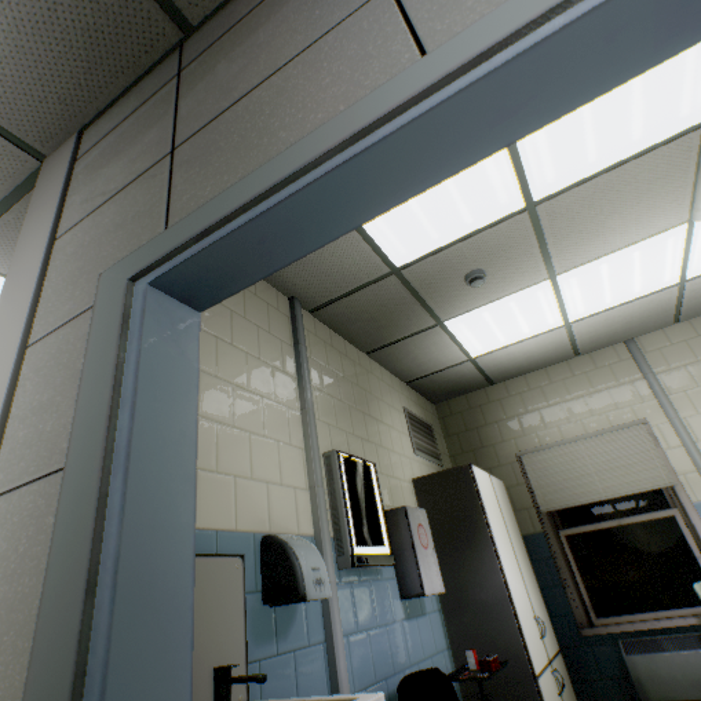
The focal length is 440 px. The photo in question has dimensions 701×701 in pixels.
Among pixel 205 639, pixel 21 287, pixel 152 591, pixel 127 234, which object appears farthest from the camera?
pixel 205 639

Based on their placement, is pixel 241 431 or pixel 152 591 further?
pixel 241 431

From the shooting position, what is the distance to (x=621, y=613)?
14.9 feet

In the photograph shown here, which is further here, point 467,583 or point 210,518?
point 467,583

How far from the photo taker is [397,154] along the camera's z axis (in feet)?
3.12

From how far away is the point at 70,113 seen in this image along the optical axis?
188 centimetres

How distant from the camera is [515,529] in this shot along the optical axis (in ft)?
15.0

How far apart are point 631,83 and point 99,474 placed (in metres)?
2.90

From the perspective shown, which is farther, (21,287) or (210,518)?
(210,518)

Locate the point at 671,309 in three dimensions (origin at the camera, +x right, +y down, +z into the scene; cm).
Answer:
(323, -44, 463)

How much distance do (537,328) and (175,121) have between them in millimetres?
3976

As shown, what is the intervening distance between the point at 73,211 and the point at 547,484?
16.6 ft

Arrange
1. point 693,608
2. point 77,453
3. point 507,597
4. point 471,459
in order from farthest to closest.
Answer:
point 471,459 → point 693,608 → point 507,597 → point 77,453

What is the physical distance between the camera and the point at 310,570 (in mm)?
2098

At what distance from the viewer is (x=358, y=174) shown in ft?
3.21

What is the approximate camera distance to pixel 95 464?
960mm

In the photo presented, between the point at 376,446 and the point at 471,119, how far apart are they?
10.5 ft

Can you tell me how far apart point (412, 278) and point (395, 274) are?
148 millimetres

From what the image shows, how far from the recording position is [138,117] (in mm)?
1681

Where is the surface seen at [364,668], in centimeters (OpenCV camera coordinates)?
(7, 176, 257)

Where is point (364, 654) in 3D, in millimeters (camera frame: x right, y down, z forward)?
(69, 1713, 2618)

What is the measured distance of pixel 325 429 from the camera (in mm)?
3165

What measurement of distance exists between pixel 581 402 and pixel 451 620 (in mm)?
2824
